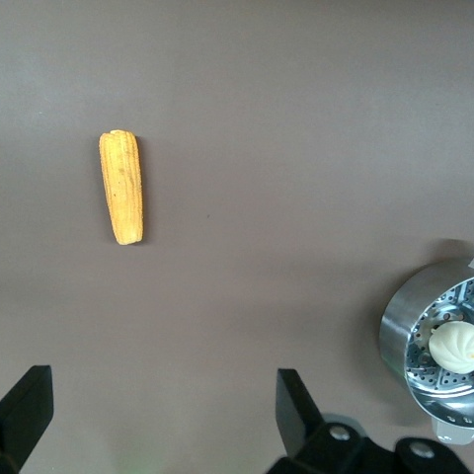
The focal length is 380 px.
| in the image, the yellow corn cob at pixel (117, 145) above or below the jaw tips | above |
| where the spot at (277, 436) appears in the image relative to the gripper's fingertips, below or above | below |
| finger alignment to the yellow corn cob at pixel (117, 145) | 8.6 centimeters to the left, 14.2 centimeters up |
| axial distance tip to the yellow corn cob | 35.9 centimeters |
